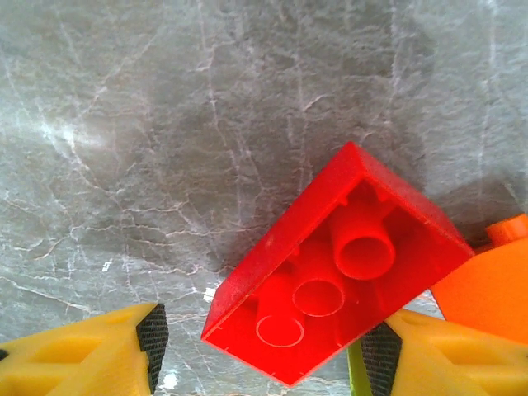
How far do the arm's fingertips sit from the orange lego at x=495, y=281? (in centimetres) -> 6.0 centimeters
